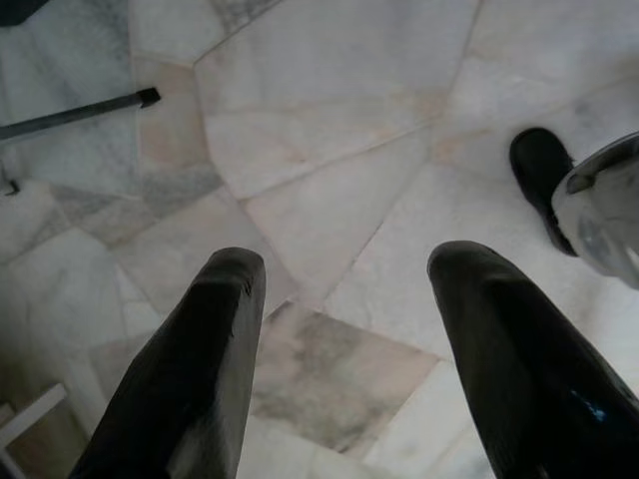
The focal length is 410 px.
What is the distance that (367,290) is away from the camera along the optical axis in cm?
70.8

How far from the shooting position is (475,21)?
0.551 metres

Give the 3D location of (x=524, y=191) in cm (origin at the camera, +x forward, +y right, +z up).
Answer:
(59.1, 29.3, 7.0)

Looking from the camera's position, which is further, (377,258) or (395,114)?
(377,258)

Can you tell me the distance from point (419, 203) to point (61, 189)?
0.720 metres

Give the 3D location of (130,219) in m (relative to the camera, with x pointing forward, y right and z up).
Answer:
(0.805, -0.383, 0.040)

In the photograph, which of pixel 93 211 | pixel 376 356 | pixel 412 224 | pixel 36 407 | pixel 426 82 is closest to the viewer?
pixel 426 82

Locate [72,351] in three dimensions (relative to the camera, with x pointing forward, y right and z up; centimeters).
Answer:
(98.1, -60.8, -27.2)

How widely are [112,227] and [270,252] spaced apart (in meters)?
0.350

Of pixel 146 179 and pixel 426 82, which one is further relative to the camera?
pixel 146 179

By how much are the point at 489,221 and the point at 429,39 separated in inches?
11.04

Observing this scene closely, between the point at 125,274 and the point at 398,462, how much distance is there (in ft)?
2.239

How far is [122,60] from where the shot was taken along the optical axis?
69.3 centimetres

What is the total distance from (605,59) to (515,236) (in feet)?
0.852

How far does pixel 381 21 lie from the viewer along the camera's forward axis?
57.6 centimetres

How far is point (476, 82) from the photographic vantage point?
1.885ft

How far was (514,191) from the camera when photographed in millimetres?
606

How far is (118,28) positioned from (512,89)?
63.3 centimetres

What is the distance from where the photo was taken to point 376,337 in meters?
0.731

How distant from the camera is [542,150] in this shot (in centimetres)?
56.2

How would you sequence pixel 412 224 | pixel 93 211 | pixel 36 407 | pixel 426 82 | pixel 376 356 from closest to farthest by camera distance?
pixel 426 82, pixel 412 224, pixel 376 356, pixel 93 211, pixel 36 407

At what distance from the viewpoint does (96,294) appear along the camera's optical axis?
901mm

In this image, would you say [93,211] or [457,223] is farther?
[93,211]
